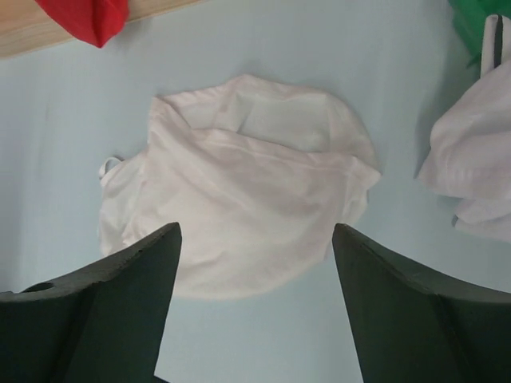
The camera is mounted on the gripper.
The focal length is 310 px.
Question: How far is the white fabric at 258,163 from the end effector fingertips?
Answer: My estimate: 0.206 m.

Question: How far from the camera would you say the white strap at 107,167 is?
Answer: About 0.425 m.

Question: How far forward, along the gripper's axis, is the red garment at 93,20 from the tips of the jaws?
Answer: Still 0.298 m.

Question: Is the white strap at 107,167 sitting left or right of the fingertips?
Answer: I'd say left.

Question: Exercise: find the lateral displacement from the fingertips to the red garment at 93,20.
Answer: 0.190 m to the left to line up with the red garment at 93,20.

